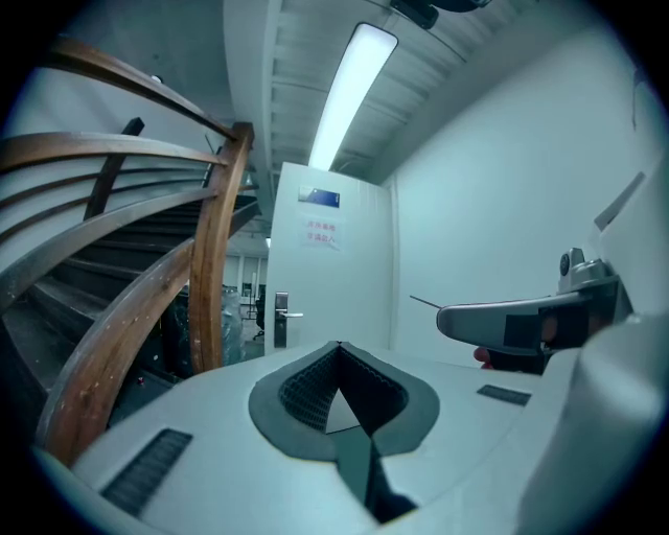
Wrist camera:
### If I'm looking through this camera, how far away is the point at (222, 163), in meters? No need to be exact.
0.69

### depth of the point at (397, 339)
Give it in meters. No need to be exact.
1.00

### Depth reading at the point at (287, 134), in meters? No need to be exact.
1.17

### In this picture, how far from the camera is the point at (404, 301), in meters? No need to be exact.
0.99

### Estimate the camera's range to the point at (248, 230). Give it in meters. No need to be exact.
3.27

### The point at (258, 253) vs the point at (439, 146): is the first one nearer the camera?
No.

